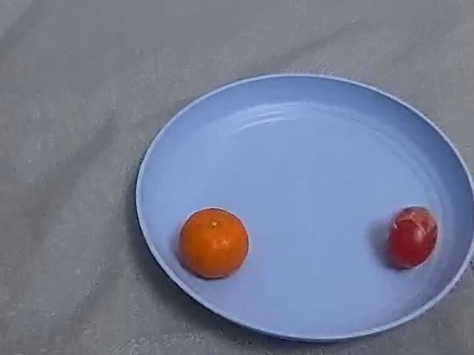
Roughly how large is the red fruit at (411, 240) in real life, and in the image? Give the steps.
Actual size ≈ 3.5 cm
Edges: (409, 270), (415, 206)
Size in pixels = √((415 - 409)² + (270 - 206)²) = 64 px
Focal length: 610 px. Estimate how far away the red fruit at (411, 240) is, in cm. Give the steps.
Depth = focal length × actual size / size in pixels = 610 × 3.5 / 64 = 33.4 cm
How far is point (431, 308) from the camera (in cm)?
30.7
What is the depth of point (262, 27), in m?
0.478
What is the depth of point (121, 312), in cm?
33.0
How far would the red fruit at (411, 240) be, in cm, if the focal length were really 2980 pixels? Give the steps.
Depth = focal length × actual size / size in pixels = 2980 × 3.5 / 64 = 163.0 cm
